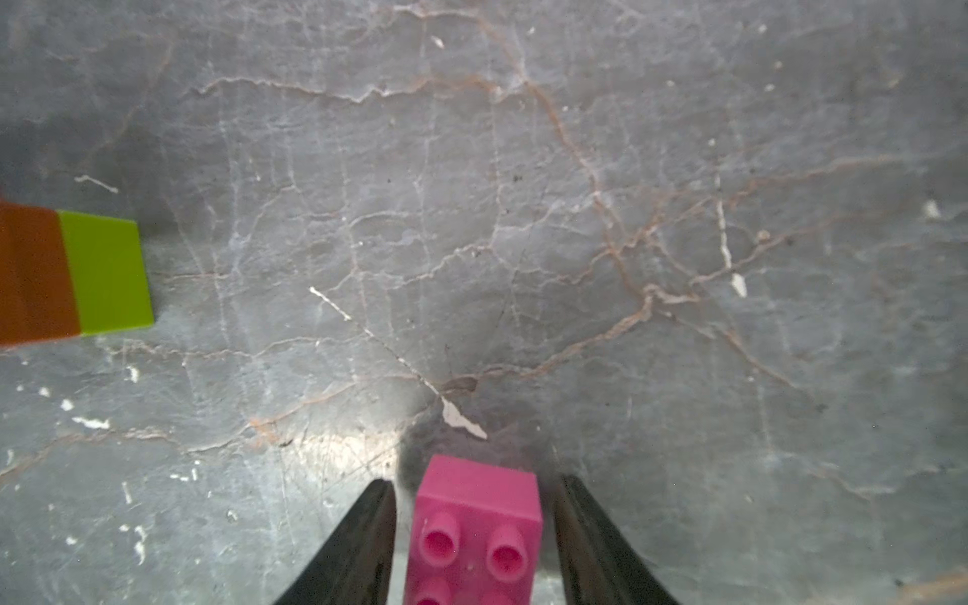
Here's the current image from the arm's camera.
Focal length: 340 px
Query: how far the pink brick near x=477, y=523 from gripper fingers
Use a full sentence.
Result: The distance separating the pink brick near x=477, y=523 from the fingertips is 13 mm.
